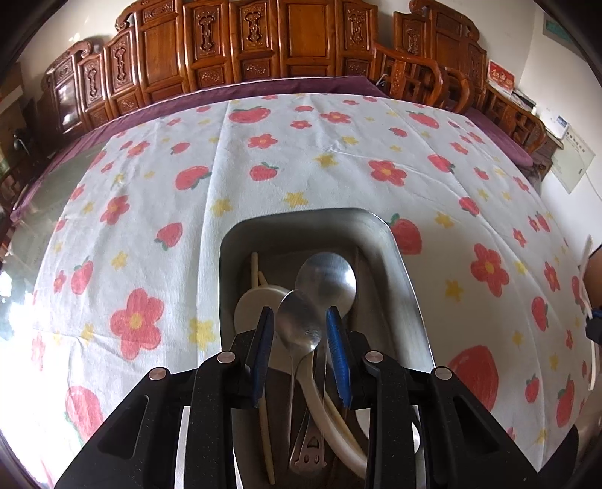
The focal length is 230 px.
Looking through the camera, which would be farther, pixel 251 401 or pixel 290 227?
pixel 290 227

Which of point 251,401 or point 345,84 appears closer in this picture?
point 251,401

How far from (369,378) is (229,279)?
0.372 ft

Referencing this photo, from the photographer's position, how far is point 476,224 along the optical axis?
24.1 centimetres

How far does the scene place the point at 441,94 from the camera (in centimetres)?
49.0

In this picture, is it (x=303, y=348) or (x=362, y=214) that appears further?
(x=362, y=214)

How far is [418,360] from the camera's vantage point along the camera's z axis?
127 millimetres

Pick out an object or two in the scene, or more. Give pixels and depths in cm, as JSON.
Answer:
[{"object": "steel spoon", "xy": [299, 324], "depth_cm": 14.4}]

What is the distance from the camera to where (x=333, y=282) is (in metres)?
0.157

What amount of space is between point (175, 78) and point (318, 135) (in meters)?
1.004

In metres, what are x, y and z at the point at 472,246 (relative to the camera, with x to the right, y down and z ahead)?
(0.206, -0.011, 0.222)

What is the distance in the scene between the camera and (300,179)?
0.875ft

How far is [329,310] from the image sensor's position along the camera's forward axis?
0.384 ft

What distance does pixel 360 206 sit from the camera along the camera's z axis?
24.5 cm

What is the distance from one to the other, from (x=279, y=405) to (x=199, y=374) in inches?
4.00

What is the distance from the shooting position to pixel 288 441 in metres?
0.128

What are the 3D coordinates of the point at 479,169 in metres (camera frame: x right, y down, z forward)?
(0.338, -0.162, 0.317)

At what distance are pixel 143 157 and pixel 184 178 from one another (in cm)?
14.3
